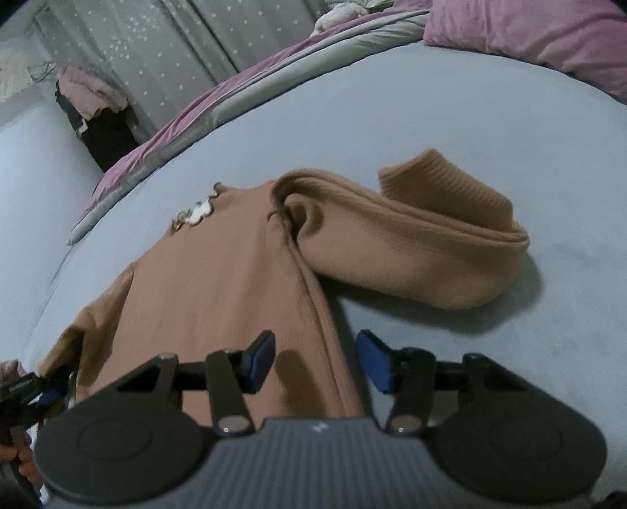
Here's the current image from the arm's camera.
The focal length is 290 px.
### In the actual world, the brown ribbed knit sweater located at (220, 274) is how far from the pale blue-grey bed sheet located at (450, 129)? Roughly is fine. Don't use digits.
Twenty-eight centimetres

### How far away does the pale blue-grey bed sheet located at (450, 129) sit from the point where this was shot? Roughly is fine. Don't use digits.
Twenty-six centimetres

### Please identify which of the surface at (245, 421) and the brown ribbed knit sweater located at (220, 274) is nearest the camera.
The surface at (245, 421)

### I'd like to know the distance between the surface at (493, 161) and the surface at (506, 277). Roughly is fine. Don't use digits.
Fourteen centimetres

### Give me the depth of the surface at (493, 161). Roughly is fine. Don't use digits.
Twenty centimetres

### The surface at (186, 331) or the surface at (491, 94), farther from camera?
The surface at (491, 94)

### Estimate how far the surface at (160, 67) lies from the surface at (491, 94) in the physical scene. Roughly is fine. Don't use digits.
Two hundred forty-four centimetres

